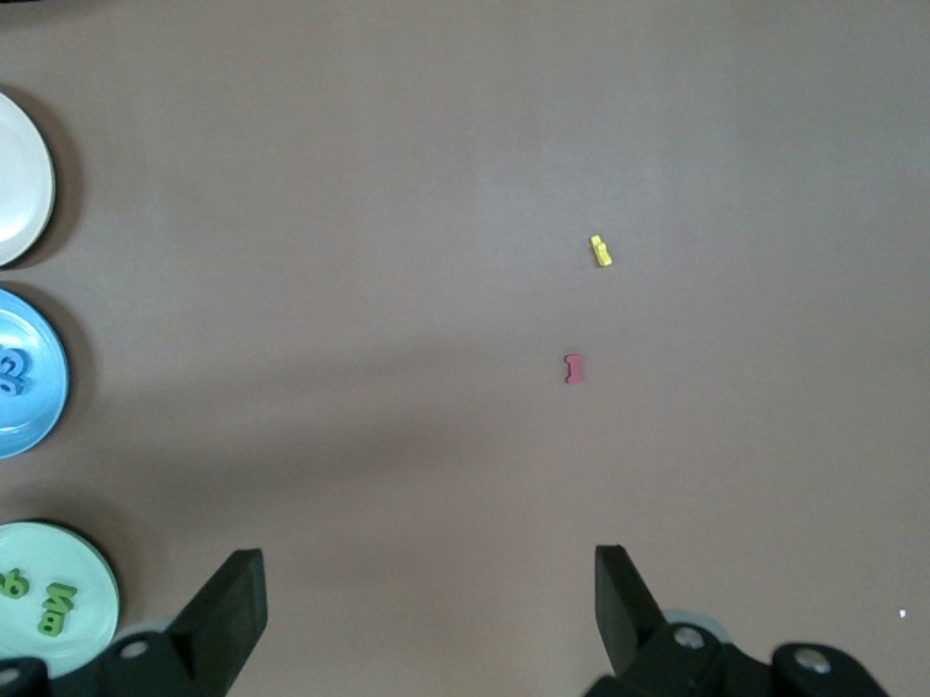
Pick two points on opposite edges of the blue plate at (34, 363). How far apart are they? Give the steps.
True span: about 15.4 cm
Opposite edges: (34, 308), (34, 445)
Span in the image = 445 - 308 = 137 px
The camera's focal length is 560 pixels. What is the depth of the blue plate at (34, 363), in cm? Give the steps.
Depth = focal length * true span / span in the image = 560 * 15.4 / 137 = 62.9 cm
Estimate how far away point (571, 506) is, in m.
0.642
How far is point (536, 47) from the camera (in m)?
0.576
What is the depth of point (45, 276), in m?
0.618
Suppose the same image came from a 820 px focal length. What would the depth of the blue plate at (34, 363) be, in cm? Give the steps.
Depth = focal length * true span / span in the image = 820 * 15.4 / 137 = 92.2 cm
